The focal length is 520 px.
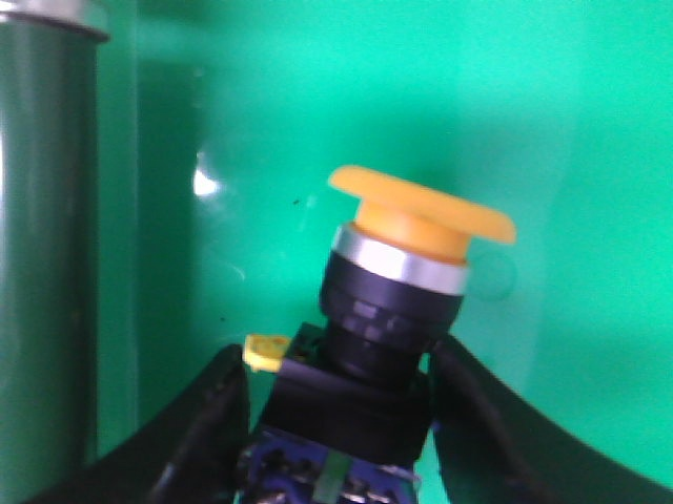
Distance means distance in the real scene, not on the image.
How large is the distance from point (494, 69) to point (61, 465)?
14.5 cm

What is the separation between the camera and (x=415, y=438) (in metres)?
0.081

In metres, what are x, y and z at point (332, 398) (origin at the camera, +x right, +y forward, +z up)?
(0.000, 0.094, -0.029)

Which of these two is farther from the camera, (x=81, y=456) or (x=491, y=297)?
(x=491, y=297)

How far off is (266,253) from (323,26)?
6.7 cm

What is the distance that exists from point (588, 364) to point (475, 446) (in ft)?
0.390

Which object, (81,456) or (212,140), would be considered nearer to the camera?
(81,456)

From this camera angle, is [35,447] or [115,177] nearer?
[35,447]

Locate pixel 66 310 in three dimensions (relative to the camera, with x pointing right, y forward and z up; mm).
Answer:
(-46, 89, -12)

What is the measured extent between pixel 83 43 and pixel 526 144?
0.405 feet

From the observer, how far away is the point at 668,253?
6.69 inches

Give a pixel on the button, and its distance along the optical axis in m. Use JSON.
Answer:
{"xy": [425, 215], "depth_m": 0.095}

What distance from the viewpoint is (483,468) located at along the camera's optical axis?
6.7 centimetres

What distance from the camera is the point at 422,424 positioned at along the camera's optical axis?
0.079 meters

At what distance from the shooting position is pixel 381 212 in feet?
0.322

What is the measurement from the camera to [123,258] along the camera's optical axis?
0.147m

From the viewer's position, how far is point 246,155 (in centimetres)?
14.8

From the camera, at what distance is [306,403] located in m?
0.095
